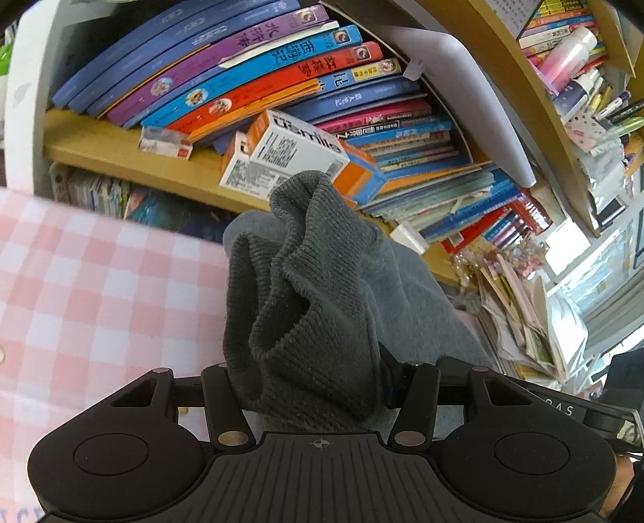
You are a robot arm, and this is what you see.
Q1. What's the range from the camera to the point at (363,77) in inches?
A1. 10.2

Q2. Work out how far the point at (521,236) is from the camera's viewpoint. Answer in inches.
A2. 21.2

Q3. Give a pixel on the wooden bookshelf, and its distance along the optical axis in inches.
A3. (133,161), 8.6 inches

